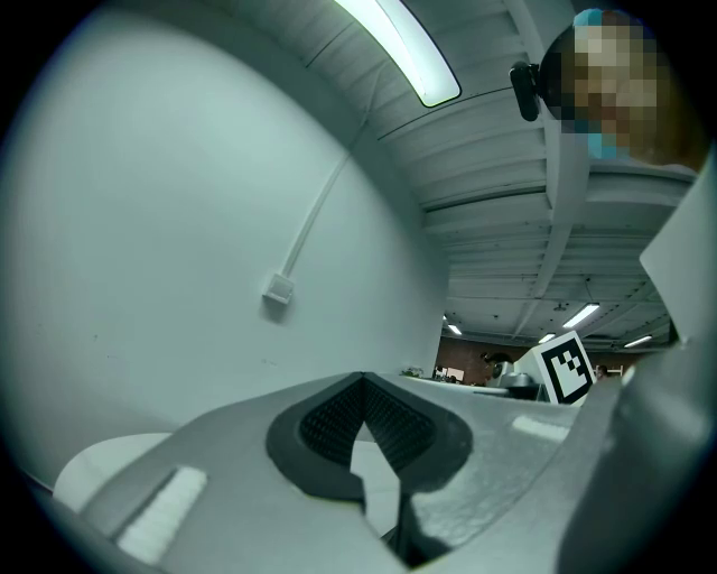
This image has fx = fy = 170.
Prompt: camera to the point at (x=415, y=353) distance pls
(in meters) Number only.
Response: 1.191

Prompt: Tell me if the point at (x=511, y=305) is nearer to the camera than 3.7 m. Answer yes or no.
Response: Yes.

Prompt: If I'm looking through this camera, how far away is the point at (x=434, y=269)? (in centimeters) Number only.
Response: 141.3

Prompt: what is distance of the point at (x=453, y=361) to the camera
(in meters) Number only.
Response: 3.302

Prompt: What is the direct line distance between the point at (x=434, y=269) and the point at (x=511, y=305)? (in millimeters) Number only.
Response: 1765

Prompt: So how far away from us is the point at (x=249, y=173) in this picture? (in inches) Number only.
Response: 17.0

